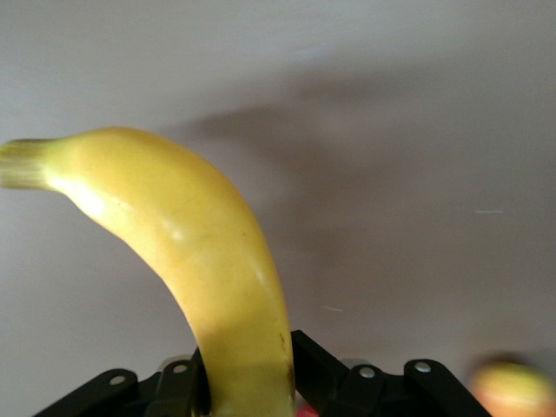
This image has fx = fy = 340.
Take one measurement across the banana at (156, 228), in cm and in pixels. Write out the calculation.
Real span ≈ 11.5 cm
Endpoints: (71, 136), (293, 377)
Span in pixels = √((293 - 71)² + (377 - 136)²) = 328 px
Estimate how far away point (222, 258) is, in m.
0.110
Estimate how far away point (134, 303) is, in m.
0.323
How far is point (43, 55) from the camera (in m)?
0.227
